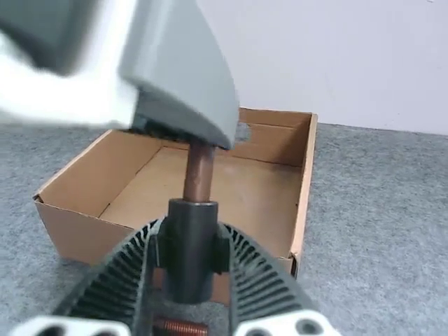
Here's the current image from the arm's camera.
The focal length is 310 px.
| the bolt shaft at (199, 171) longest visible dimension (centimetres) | 2 |
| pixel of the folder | Not in this picture |
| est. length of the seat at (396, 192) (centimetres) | No seat in this image |
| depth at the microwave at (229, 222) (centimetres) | Not in frame |
